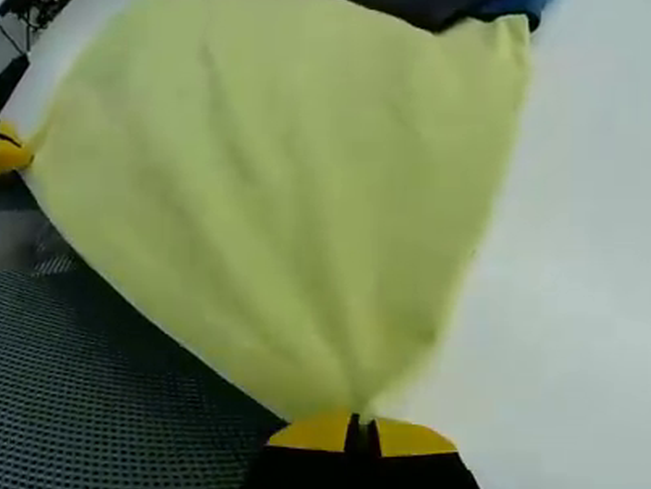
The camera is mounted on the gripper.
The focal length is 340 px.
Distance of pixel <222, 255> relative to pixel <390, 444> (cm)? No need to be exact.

Around 10 cm

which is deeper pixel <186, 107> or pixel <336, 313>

Pixel <186, 107>

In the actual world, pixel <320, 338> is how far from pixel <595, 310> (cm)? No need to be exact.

Around 11 cm

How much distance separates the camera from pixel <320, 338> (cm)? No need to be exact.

Around 13 cm

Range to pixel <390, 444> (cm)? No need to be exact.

Around 8 cm

